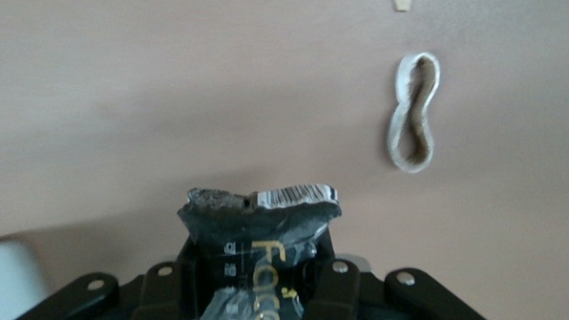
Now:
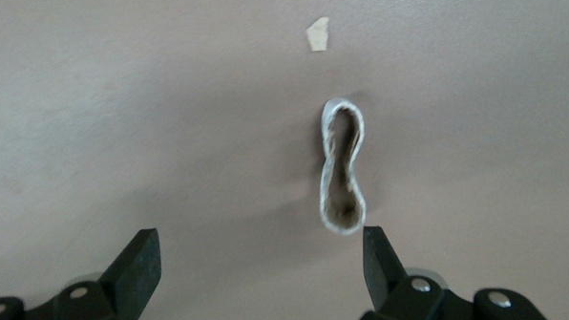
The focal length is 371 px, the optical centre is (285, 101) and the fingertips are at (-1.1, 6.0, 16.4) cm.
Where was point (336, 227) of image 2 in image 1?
[404, 165]
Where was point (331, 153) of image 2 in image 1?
[408, 97]
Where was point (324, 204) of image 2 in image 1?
[396, 143]
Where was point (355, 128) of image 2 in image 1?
[431, 77]
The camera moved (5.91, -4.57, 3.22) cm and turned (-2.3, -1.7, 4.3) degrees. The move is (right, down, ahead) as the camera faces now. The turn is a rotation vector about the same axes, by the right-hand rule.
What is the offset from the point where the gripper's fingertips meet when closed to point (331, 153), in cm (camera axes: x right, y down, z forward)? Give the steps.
Same point in image 1: (408, 97)
Lens distortion: small
With the camera's turn undone = (408, 97) rotated by (2.3, 1.7, -4.3) degrees = (419, 72)
Disparity in x = 419 - 331 = 88 px
Pixels from centre = 419 - 285 = 134 px
Depth = (focal length × move right - pixels from centre × move ahead) / disparity = (371 × 5.91 - 134 × 3.22) / 88 = (2192.61 - 431.48) / 88 = 1761.13 / 88 = 20.0 cm
Right of the camera = (x - centre x) × depth / focal length = (331 - 285) × 20.0 / 371 = 2.5 cm
Down from the camera = (y - centre y) × depth / focal length = (153 - 101) × 20.0 / 371 = 2.8 cm
Offset = (right, down, depth) - fingertips = (2.5, 2.8, 20.0) - (-1.1, 6.0, 16.4) = (3.6, -3.2, 3.6) cm
Between the fingers? no
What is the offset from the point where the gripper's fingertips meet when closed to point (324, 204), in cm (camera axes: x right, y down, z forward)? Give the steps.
Same point in image 1: (396, 143)
Lens distortion: small
With the camera's turn undone = (396, 143) rotated by (2.3, 1.7, -4.3) degrees = (410, 119)
Disparity in x = 410 - 324 = 86 px
Pixels from centre = 410 - 285 = 125 px
Depth = (focal length × move right - pixels from centre × move ahead) / disparity = (371 × 5.91 - 125 × 3.22) / 86 = (2192.61 - 402.5) / 86 = 1790.11 / 86 = 20.8 cm
Right of the camera = (x - centre x) × depth / focal length = (324 - 285) × 20.8 / 371 = 2.2 cm
Down from the camera = (y - centre y) × depth / focal length = (204 - 101) × 20.8 / 371 = 5.8 cm
Offset = (right, down, depth) - fingertips = (2.2, 5.8, 20.8) - (-1.1, 6.0, 16.4) = (3.3, -0.2, 4.4) cm
Between the fingers? no
